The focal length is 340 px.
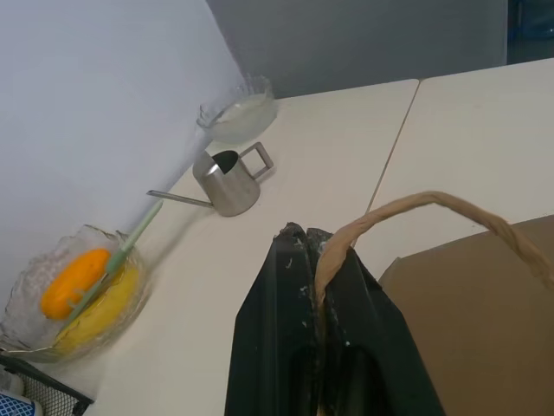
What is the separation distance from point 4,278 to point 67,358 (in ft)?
0.53

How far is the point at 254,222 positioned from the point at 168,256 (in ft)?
0.47

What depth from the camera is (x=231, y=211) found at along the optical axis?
0.50m

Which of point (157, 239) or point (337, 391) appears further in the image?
point (157, 239)

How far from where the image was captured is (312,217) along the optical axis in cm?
43.3

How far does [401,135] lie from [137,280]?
0.41 m

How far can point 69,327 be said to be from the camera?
38.8cm

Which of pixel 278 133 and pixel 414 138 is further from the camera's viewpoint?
pixel 278 133

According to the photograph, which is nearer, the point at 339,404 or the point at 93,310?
the point at 339,404

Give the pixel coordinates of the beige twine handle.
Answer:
(412, 202)

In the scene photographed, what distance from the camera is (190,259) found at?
18.95 inches

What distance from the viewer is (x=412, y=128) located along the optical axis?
0.47 m

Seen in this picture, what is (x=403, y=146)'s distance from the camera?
1.486ft

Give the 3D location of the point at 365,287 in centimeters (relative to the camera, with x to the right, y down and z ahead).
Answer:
(1.7, 1.5, 6.4)

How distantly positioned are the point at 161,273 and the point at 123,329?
8.8 cm

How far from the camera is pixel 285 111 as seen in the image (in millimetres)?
697

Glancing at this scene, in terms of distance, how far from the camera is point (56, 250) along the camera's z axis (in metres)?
0.51

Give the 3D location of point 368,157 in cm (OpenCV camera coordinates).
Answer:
(12.8, -7.2, 47.1)
